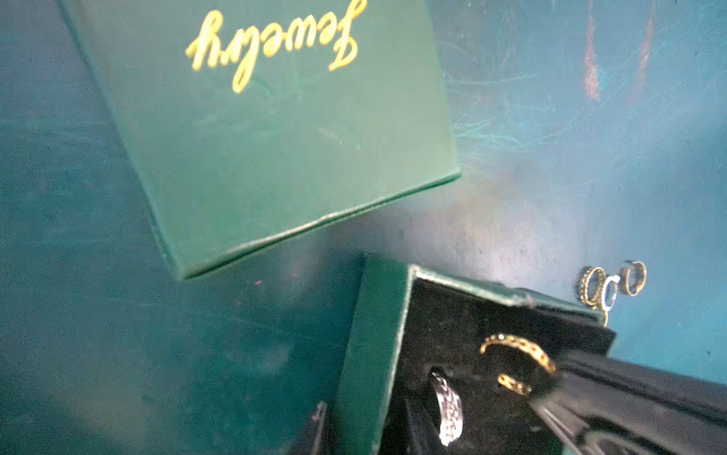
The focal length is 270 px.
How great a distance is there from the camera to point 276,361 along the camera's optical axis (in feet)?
0.27

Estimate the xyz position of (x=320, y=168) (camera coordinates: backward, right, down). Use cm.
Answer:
(-6.8, -1.1, -1.4)

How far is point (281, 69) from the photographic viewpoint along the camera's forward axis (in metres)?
0.07

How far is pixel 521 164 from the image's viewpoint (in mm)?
114

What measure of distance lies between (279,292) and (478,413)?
88 mm

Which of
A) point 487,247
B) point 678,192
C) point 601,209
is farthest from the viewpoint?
point 678,192

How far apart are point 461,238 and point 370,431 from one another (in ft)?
0.23

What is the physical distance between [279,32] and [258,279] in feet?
0.20

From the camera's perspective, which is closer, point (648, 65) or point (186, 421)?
point (186, 421)

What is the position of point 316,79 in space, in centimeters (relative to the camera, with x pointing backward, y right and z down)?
(-6.8, -1.1, -3.4)

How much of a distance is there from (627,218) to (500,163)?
0.10m

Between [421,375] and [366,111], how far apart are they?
0.08m

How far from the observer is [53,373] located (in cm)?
6.3

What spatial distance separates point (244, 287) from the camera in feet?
0.25

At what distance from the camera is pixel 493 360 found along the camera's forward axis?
0.322 ft

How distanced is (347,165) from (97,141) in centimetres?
5.9

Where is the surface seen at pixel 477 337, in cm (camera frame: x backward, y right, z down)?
(-9.7, 4.3, 3.9)

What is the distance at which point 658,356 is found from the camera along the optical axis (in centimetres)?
16.7

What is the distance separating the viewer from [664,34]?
0.477 ft

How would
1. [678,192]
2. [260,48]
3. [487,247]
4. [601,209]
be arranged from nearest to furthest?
[260,48] → [487,247] → [601,209] → [678,192]

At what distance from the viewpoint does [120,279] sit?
67 millimetres

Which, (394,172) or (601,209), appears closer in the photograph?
(394,172)

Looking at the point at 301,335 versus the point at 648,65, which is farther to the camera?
the point at 648,65
